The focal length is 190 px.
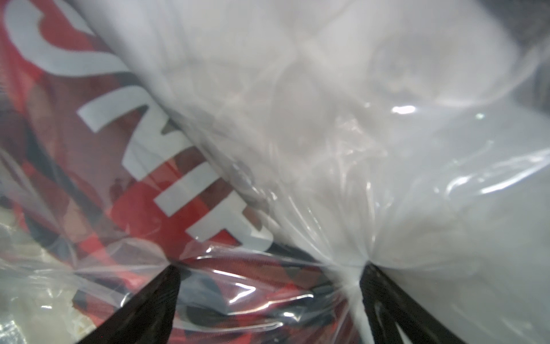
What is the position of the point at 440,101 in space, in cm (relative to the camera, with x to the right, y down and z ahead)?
(5.5, -2.1, 6.3)

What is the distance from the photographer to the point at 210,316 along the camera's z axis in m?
0.099

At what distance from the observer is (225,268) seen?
9.3cm

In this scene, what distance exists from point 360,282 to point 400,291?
26 mm

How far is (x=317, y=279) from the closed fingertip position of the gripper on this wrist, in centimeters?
2.2

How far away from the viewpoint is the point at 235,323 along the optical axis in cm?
10.0

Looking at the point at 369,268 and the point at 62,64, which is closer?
the point at 62,64

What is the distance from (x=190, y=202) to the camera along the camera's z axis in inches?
3.36

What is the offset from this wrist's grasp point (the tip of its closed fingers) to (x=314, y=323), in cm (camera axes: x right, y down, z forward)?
(2.1, 2.3, 0.4)

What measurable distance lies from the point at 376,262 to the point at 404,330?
28mm

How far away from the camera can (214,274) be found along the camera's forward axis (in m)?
0.094

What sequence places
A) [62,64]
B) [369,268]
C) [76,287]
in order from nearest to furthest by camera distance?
[62,64]
[369,268]
[76,287]

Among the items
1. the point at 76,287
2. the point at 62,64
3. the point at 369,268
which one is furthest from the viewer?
the point at 76,287

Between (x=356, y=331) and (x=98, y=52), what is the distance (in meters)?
0.170

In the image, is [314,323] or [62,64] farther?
[314,323]

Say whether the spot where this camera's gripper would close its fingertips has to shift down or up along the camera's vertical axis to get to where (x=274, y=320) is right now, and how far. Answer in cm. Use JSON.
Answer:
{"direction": "down", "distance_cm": 2.0}

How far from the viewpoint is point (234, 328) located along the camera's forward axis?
0.329ft

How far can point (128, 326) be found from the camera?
0.062 metres

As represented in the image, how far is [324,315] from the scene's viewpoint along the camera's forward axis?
0.325 ft

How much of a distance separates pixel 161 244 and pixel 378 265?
10.5 cm

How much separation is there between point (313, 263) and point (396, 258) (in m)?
0.040

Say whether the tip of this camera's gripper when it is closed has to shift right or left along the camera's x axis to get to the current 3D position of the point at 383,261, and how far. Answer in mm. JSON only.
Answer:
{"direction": "right", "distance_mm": 54}

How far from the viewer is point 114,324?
0.061m

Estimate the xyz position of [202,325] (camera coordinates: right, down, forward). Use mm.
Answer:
(-36, 75, 101)

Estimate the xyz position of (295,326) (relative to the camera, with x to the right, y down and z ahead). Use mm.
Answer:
(12, 75, 99)

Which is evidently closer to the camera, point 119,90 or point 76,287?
point 119,90

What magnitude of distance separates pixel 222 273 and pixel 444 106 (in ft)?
0.354
